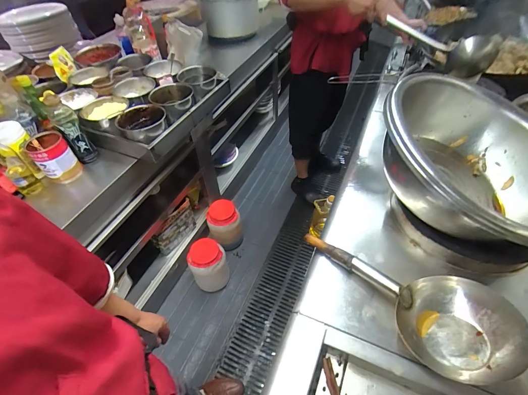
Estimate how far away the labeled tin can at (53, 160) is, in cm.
89.6
